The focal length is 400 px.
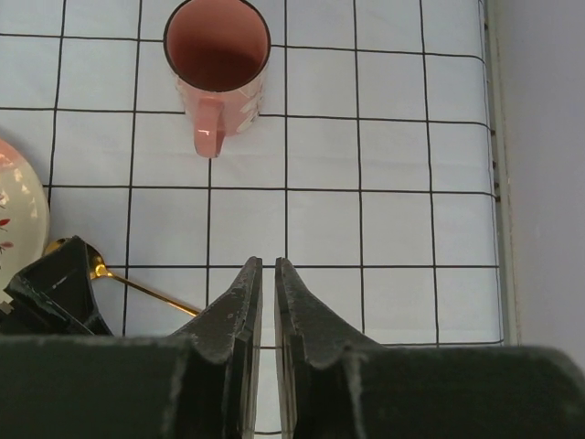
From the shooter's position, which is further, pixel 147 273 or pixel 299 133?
pixel 299 133

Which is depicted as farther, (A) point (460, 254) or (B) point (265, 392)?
(A) point (460, 254)

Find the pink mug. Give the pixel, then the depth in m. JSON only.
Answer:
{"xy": [216, 55], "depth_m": 0.379}

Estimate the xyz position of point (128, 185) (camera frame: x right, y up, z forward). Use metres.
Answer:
(-0.172, 0.036, 0.403)

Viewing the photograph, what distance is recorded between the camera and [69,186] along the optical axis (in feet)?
1.295

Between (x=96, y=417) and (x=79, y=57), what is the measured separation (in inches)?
18.93

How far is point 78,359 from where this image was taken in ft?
0.101

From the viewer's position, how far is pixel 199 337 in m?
0.073

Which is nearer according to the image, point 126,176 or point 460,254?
point 126,176

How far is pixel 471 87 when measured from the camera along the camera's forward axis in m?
0.473

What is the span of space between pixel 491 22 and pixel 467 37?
4.9cm

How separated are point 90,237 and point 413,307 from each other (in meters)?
0.346

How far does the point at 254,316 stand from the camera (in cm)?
9.1

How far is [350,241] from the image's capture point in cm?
42.9

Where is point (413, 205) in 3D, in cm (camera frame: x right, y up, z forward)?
(13.4, 1.6, 44.4)

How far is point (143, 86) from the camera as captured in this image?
1.374 feet

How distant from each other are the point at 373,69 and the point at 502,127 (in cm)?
17.3

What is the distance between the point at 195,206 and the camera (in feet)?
1.346
